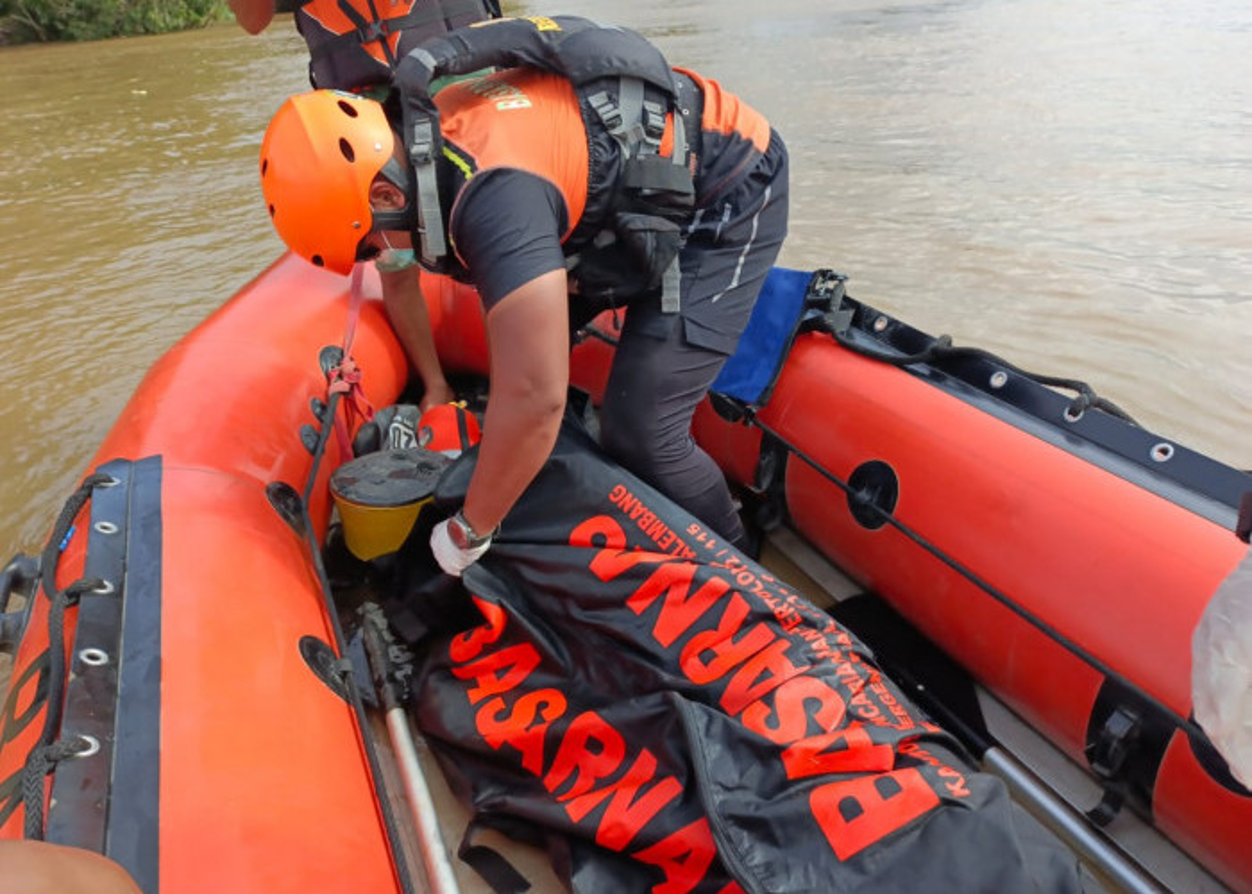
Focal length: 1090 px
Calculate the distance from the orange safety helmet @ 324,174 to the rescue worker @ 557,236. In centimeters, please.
~34.5 cm
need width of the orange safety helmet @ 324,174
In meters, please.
That'd be about 0.209 m.
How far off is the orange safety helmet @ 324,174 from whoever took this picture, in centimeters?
The orange safety helmet @ 324,174 sits about 156.1 cm away.
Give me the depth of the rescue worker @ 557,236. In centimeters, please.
It's roughly 155.4 cm from the lens.
